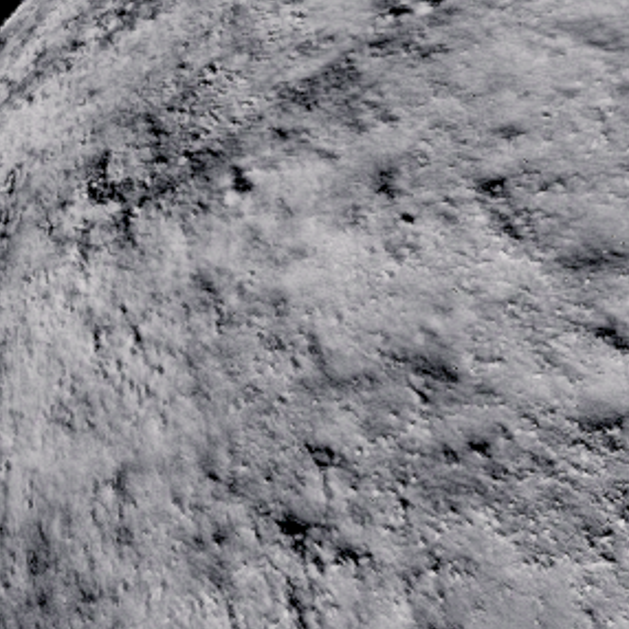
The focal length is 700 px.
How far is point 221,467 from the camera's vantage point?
11.7 m

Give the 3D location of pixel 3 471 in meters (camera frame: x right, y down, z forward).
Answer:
(-7.18, 3.60, 15.80)

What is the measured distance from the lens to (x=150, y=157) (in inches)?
799

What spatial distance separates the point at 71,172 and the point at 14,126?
1715 centimetres

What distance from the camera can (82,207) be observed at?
21770 mm

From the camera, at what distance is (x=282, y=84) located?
17.2m

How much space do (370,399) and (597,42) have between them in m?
6.56

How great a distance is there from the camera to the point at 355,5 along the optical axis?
16.9 m

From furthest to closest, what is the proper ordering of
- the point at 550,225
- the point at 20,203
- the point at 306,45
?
the point at 20,203
the point at 306,45
the point at 550,225

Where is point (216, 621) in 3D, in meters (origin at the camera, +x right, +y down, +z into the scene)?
(-1.43, 4.12, 10.22)

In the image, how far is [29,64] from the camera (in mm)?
48785

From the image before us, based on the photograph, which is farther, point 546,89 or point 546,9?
point 546,9

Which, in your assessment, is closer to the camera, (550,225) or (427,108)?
(550,225)

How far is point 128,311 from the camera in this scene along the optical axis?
16.1 meters

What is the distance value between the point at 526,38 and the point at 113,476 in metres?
10.8

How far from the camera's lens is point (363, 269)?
12.0 meters

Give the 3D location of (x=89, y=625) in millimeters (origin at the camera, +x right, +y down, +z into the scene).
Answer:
(-3680, 4927, 11599)

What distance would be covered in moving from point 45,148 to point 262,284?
20.6 m

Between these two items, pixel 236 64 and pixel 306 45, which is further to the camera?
pixel 236 64

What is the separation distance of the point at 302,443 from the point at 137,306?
6.69 metres

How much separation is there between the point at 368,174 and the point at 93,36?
29558 mm

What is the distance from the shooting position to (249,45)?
19.9 metres

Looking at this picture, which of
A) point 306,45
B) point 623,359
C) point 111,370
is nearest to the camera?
point 623,359
